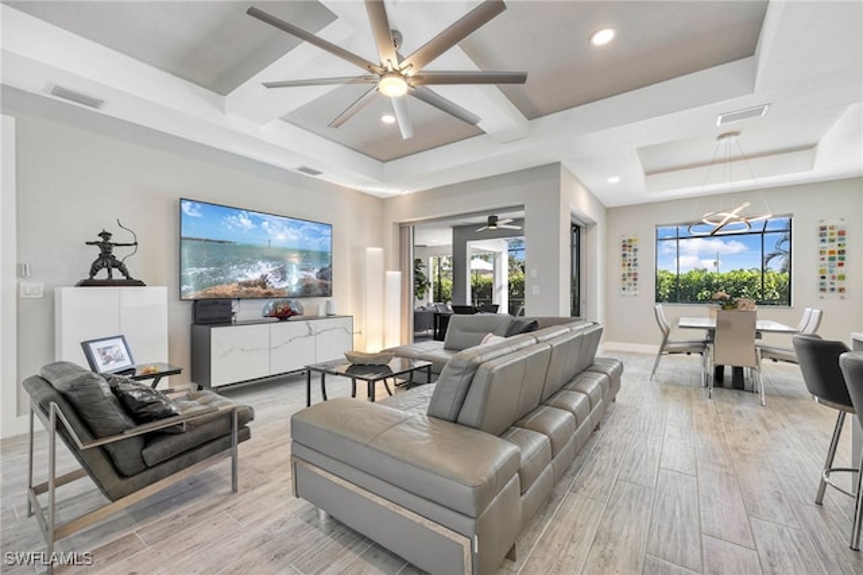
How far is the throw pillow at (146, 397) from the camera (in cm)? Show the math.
Edges: (106, 379), (179, 414)
True span ~ 41.3 cm
Span in pixels = sqrt((179 - 106)**2 + (414 - 379)**2) = 81 px
Focal length ~ 360 px
Depth = focal length * true span / span in pixels = 360 * 41.3 / 81 = 183.6 cm
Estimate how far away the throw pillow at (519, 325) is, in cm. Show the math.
Edges: (506, 331), (538, 324)
True span ~ 36.2 cm
Span in pixels = sqrt((538 - 506)**2 + (331 - 324)**2) = 33 px
Depth = focal length * true span / span in pixels = 360 * 36.2 / 33 = 394.9 cm
